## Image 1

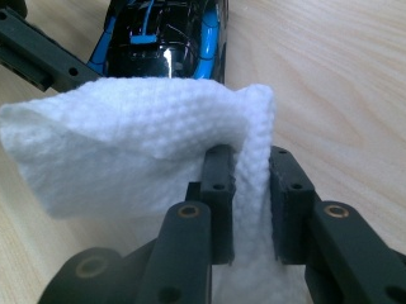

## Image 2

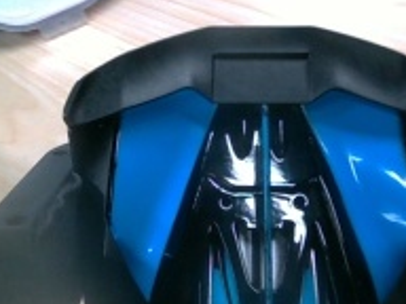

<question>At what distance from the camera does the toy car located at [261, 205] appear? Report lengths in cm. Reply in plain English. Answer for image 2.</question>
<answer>Looking through the camera, the toy car located at [261, 205] is about 7.8 centimeters away.</answer>
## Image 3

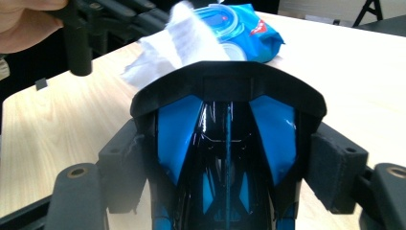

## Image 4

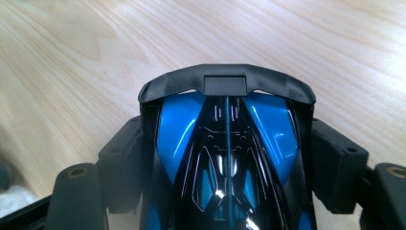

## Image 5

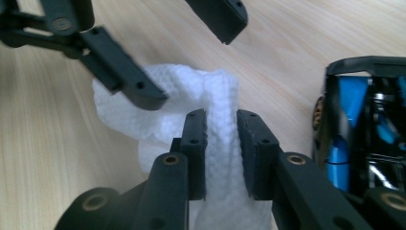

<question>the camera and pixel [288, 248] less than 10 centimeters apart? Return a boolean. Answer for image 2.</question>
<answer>True</answer>
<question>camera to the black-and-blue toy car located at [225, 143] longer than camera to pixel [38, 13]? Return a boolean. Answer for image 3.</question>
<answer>False</answer>
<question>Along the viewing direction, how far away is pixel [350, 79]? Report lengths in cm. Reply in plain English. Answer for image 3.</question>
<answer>Measured from the camera, pixel [350, 79] is 28.9 centimeters away.</answer>
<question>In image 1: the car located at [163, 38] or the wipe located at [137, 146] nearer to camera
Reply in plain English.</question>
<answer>Of the car located at [163, 38] and the wipe located at [137, 146], the one in front from the camera's view is the wipe.</answer>
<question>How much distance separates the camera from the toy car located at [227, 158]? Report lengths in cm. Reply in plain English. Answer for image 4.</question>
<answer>Relative to the camera, the toy car located at [227, 158] sits at a depth of 6.8 centimeters.</answer>
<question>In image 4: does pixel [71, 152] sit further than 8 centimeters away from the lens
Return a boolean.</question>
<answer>True</answer>
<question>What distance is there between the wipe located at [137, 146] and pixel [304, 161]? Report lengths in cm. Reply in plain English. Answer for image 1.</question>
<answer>The distance from the wipe located at [137, 146] to pixel [304, 161] is 7.6 centimeters.</answer>
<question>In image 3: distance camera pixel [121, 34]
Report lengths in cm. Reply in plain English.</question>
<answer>Seen from the camera, pixel [121, 34] lies at a depth of 15.9 centimeters.</answer>
